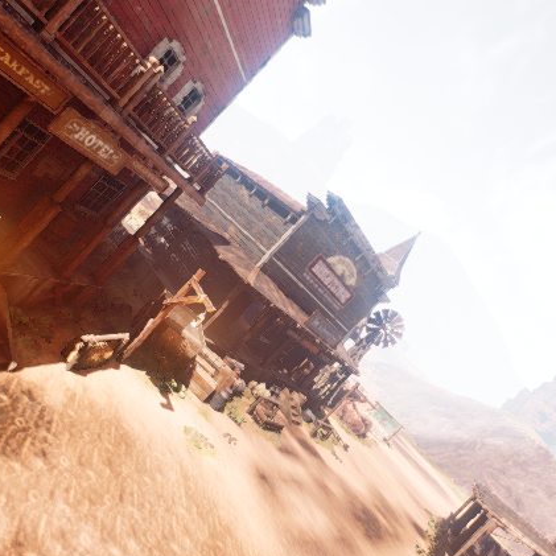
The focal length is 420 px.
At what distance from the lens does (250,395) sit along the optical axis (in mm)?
18017

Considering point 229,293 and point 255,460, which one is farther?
point 229,293

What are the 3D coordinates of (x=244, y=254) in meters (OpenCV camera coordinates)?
(-1.53, -1.07, 18.99)

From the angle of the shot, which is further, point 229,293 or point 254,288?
point 229,293

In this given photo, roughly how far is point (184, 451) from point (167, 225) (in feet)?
48.6

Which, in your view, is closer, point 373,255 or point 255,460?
point 255,460

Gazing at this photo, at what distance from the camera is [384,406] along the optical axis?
77.7 m

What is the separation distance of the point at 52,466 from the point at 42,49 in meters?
6.20

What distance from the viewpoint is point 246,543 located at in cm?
926

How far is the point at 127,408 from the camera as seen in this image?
387 inches

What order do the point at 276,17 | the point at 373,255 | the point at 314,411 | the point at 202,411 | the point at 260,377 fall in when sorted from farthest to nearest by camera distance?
the point at 314,411 > the point at 373,255 > the point at 260,377 > the point at 276,17 > the point at 202,411

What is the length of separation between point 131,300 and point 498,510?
18097mm

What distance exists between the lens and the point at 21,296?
30.7 feet

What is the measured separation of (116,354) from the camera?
10715mm

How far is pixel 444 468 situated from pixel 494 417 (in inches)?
954

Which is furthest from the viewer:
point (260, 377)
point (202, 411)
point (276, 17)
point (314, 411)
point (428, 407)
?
point (428, 407)

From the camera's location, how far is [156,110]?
8104 mm

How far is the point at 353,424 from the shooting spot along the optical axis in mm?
30518

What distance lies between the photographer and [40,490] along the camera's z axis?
6.16 metres

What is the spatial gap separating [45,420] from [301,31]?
15.1 m

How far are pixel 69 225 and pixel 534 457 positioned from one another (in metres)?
71.8

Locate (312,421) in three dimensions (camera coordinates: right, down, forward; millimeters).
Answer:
(1809, 7846, 23179)

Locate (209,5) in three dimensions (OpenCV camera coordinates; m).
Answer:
(-1.92, -7.49, 11.52)
